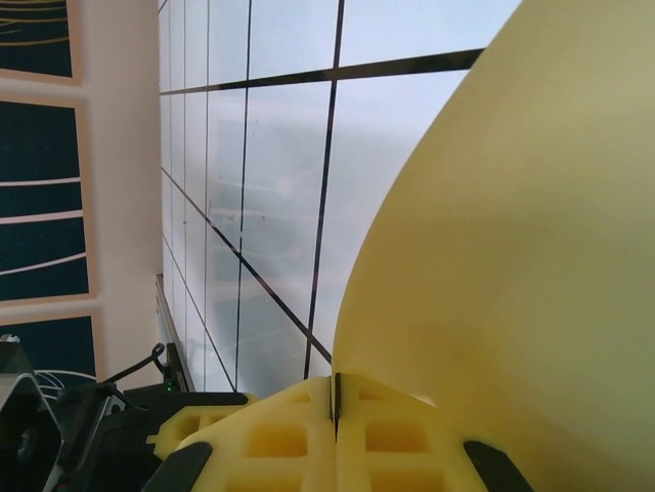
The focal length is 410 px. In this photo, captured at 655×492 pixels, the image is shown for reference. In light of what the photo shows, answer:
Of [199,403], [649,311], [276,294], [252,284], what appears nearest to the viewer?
[649,311]

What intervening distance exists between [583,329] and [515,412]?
0.076 ft

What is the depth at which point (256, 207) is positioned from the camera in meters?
0.22

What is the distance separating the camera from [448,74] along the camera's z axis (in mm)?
92

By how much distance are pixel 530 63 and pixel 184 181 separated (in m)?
0.39

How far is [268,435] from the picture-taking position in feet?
0.23

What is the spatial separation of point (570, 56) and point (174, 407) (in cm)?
17.2

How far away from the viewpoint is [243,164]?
235 millimetres

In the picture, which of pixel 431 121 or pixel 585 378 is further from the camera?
pixel 431 121

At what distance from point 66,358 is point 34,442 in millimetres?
727

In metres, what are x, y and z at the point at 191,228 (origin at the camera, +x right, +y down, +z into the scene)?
(-0.132, -0.022, 0.393)

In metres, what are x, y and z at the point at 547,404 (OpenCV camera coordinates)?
(0.041, 0.028, 0.074)

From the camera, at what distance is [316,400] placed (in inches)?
3.10

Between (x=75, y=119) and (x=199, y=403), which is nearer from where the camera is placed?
(x=199, y=403)

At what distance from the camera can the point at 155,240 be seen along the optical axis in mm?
719

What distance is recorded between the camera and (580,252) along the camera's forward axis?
66 millimetres

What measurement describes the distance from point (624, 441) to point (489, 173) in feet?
0.17

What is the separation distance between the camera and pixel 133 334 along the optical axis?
763 millimetres

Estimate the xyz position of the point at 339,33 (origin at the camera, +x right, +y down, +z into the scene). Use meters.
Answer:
(0.004, -0.071, 0.132)

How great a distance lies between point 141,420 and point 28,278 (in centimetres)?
64.2

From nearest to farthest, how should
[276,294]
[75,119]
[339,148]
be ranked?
[339,148], [276,294], [75,119]

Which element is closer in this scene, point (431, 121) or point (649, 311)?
point (649, 311)

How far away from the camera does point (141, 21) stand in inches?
23.91
